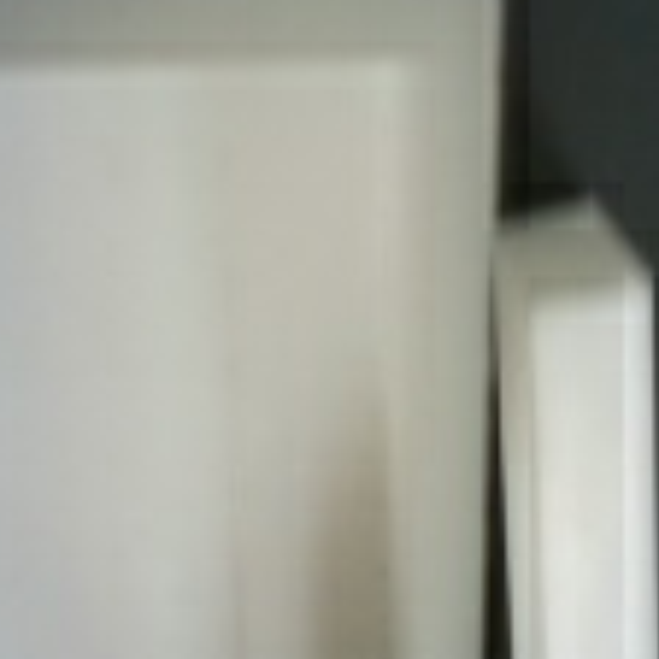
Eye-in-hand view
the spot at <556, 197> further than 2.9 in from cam yes
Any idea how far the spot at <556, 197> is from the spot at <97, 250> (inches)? 3.6 in or so.
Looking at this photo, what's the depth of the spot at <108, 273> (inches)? 5.5 in or so.
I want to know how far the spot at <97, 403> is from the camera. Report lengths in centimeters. 14.1 cm.
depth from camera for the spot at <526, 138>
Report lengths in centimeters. 17.9 cm, roughly.
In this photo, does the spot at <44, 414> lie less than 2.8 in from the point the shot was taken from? no
